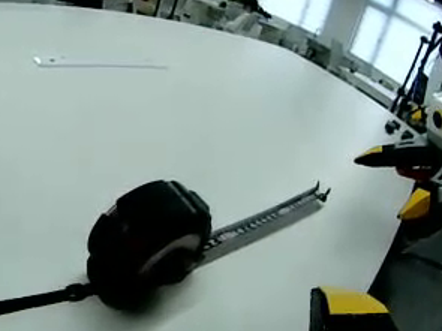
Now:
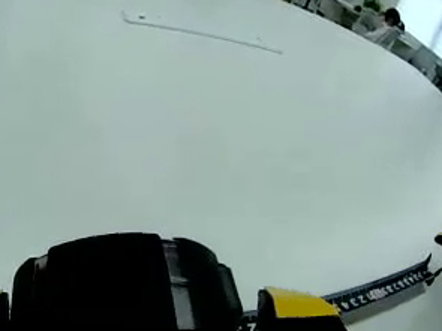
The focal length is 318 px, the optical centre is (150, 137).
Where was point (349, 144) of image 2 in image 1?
[235, 126]
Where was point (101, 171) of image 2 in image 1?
[79, 178]
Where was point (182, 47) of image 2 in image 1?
[91, 80]
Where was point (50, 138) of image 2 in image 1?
[35, 165]
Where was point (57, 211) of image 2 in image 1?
[66, 208]
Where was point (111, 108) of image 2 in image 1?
[64, 136]
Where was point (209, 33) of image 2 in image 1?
[105, 64]
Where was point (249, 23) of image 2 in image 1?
[133, 47]
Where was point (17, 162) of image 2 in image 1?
[22, 185]
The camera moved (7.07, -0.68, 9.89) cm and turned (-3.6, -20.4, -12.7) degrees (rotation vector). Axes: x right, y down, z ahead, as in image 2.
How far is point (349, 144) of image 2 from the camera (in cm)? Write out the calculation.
In image 1: (235, 126)
Lens distortion: too large to triangulate
Depth ~ 34.4 cm
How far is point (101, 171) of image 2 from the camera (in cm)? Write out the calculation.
In image 1: (79, 178)
Lens distortion: small
Without the rotation = (79, 178) rotated by (3.6, 20.4, 12.7) degrees = (188, 153)
Parallax in x = 188 - 101 = 87 px
Pixels from centre = 188 - 150 = 38 px
Depth = (focal length * move right - pixels from centre * move ahead) / parallax = (318 * 7.07 - 38 * 9.89) / 87 = (2248.26 - 375.82) / 87 = 1872.44 / 87 = 21.5 cm
